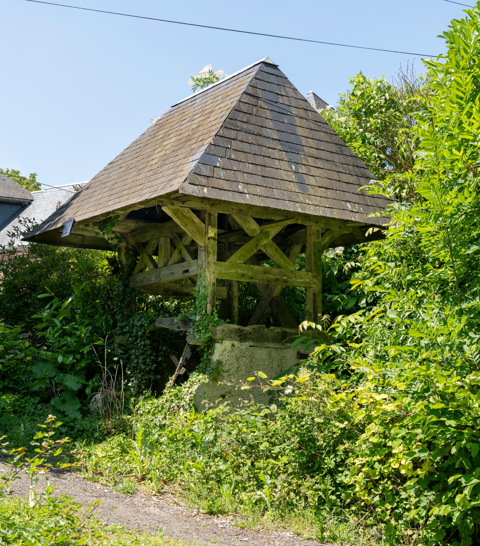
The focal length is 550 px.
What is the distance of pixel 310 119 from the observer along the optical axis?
8305 millimetres

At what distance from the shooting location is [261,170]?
686 centimetres

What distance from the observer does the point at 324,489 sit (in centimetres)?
479

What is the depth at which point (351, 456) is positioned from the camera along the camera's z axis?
468 cm

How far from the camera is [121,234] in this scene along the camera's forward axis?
364 inches

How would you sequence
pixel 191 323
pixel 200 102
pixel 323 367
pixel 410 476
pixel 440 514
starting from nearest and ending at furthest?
pixel 440 514
pixel 410 476
pixel 323 367
pixel 191 323
pixel 200 102

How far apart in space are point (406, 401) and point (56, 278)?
747 cm

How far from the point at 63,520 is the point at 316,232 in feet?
17.5

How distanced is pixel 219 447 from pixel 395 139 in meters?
7.58

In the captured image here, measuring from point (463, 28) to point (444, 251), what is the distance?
1.78m

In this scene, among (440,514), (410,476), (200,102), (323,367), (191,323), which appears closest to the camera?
(440,514)

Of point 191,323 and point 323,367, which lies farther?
point 191,323

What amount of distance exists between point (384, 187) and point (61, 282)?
6165 mm

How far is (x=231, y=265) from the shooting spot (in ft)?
22.8

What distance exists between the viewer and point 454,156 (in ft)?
13.3

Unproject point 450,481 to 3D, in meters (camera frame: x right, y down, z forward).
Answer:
(1.42, 1.40, 3.70)

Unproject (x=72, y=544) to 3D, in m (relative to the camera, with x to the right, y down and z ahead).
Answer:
(-1.00, 1.62, 3.27)

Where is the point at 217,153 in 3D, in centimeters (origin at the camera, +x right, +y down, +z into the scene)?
(-27, -145, 663)

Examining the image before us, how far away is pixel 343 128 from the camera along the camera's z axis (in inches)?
452

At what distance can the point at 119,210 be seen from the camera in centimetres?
731

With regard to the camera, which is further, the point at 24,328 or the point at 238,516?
the point at 24,328

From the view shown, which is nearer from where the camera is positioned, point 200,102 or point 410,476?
point 410,476

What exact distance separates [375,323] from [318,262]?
2.72m
